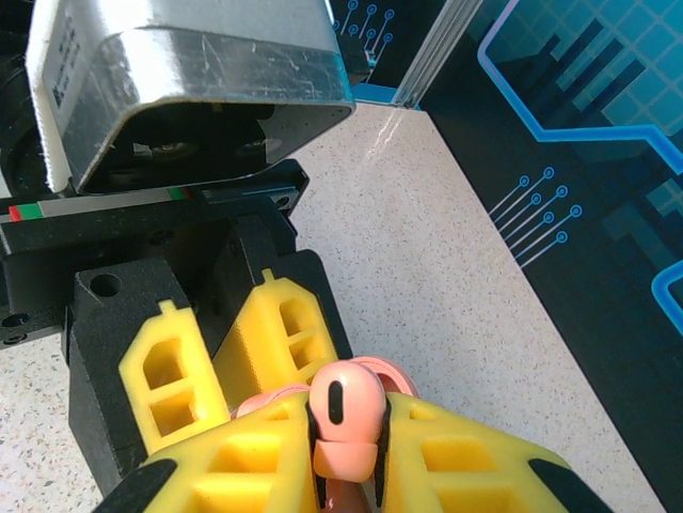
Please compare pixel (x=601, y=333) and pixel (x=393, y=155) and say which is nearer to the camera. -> Pixel (x=601, y=333) is closer to the camera.
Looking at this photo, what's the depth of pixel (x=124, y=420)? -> 87 mm from the camera.
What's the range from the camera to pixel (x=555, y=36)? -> The depth is 613 mm.
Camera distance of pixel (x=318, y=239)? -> I'd say 545 mm.
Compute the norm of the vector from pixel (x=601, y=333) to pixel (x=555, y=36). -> ~438 mm
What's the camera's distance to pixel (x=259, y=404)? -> 101 mm from the camera.
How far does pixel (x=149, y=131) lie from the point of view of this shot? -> Looks like 65 mm.
